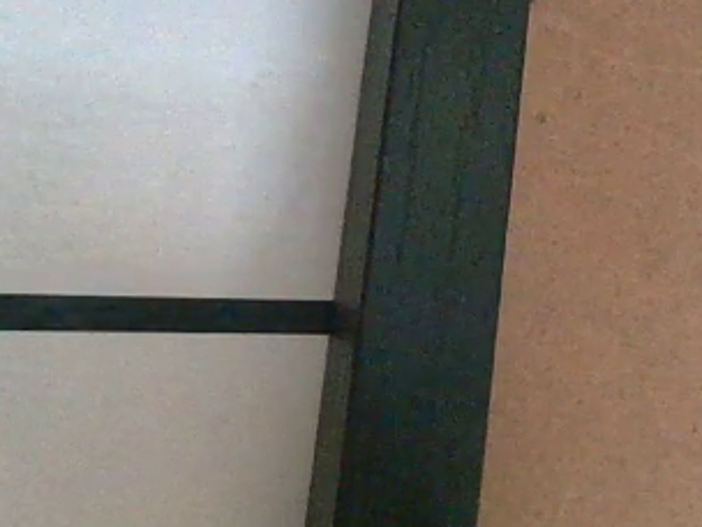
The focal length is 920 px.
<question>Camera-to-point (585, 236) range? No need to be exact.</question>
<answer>12 cm</answer>
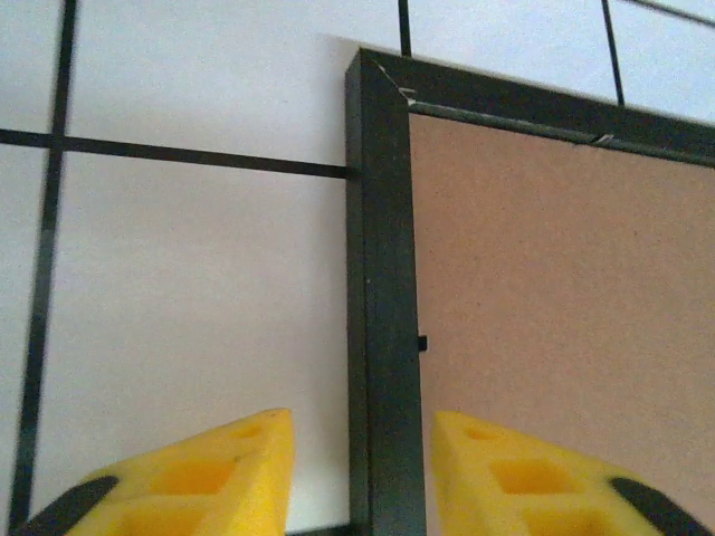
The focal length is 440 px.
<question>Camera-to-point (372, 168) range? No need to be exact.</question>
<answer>13 cm</answer>
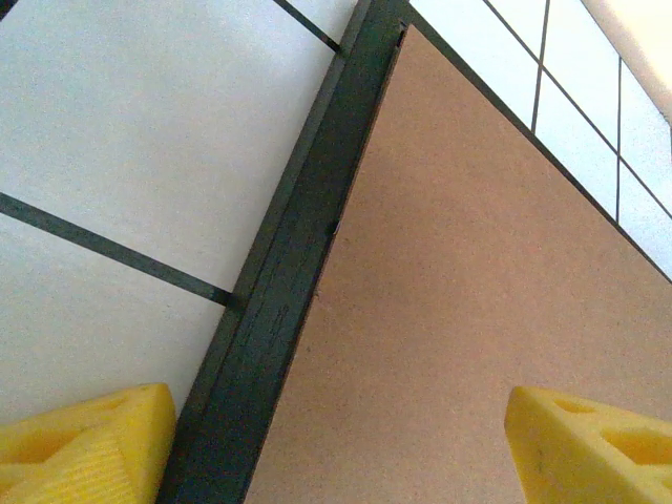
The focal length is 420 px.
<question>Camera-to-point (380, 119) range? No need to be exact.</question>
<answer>15 cm</answer>
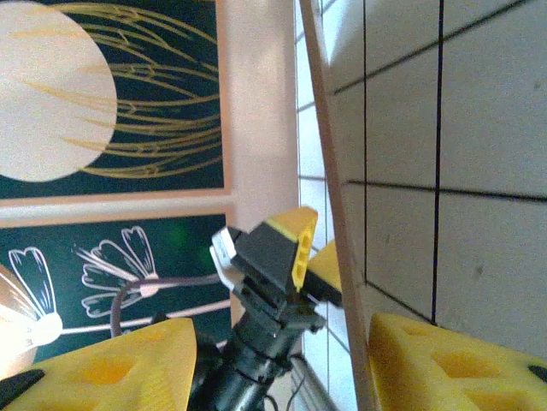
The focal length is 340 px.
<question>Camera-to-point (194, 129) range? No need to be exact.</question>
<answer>56 cm</answer>
